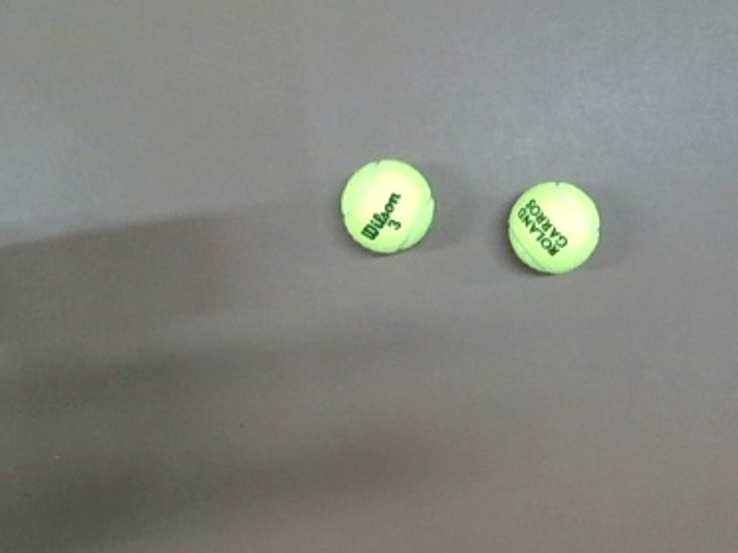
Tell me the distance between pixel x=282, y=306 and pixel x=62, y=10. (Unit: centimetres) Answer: 27.9 centimetres.
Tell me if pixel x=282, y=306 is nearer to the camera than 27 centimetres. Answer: No.
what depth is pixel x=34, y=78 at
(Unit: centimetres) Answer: 64.6 centimetres.
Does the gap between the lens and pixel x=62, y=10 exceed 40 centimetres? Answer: Yes.
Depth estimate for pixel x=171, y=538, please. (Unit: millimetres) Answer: 669 millimetres.
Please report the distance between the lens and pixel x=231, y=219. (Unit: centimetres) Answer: 63.7 centimetres.
